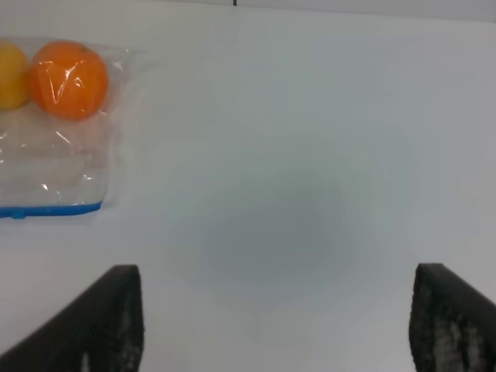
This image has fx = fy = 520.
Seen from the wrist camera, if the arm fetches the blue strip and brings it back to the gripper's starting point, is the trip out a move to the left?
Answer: Yes
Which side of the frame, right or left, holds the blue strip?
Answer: Left
